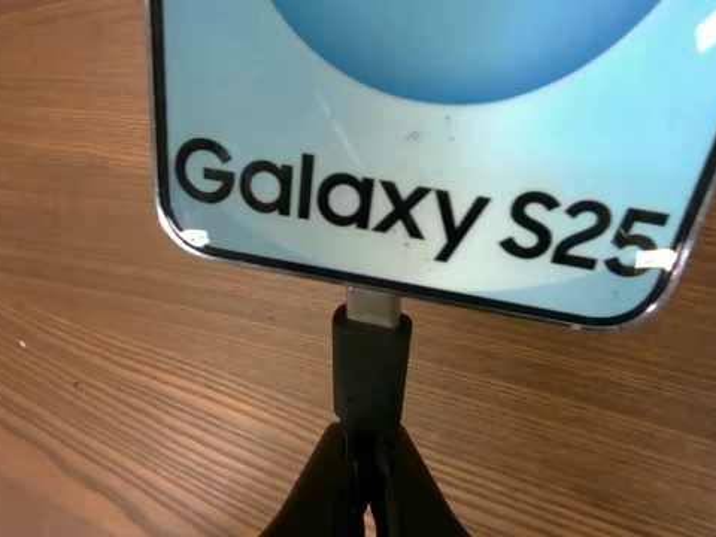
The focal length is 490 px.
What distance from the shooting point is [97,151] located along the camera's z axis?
352mm

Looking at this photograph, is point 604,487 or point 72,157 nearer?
point 604,487

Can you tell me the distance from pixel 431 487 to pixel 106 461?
0.370m

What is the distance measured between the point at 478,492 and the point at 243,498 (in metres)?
0.151

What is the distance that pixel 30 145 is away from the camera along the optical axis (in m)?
0.383

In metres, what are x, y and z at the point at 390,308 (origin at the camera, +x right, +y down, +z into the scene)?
(0.005, 0.006, 0.073)

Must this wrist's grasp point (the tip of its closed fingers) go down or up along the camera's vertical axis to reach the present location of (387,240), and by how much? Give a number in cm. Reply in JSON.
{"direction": "up", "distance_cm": 3.8}

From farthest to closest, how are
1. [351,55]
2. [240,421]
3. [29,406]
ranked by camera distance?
[29,406], [240,421], [351,55]

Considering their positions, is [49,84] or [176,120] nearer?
[176,120]

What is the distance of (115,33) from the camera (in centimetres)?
34.3

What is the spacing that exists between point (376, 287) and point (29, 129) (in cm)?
42.8

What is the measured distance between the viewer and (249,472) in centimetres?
30.6

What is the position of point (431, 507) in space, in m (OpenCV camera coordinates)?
(0.009, 0.031, 0.061)

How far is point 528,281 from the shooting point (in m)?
0.059

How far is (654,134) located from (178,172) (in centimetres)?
5.6

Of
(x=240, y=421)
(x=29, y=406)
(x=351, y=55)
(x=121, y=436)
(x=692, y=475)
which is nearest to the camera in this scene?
(x=351, y=55)

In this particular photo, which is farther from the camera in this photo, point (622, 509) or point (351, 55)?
point (622, 509)

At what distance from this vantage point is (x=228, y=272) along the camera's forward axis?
30.7cm

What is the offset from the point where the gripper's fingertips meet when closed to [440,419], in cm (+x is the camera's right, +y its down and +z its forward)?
(4.2, 4.5, 16.0)

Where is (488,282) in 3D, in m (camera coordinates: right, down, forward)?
(0.016, 0.002, 0.060)

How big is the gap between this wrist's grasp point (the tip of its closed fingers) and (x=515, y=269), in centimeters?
5.3

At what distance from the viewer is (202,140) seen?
6.1 cm

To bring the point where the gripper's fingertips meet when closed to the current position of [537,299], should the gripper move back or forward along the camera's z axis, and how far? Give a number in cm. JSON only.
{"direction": "back", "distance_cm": 3.5}

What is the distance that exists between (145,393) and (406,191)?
0.336 meters

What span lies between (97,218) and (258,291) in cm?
14.9

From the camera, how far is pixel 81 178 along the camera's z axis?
0.360 meters

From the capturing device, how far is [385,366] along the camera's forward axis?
3.07 inches
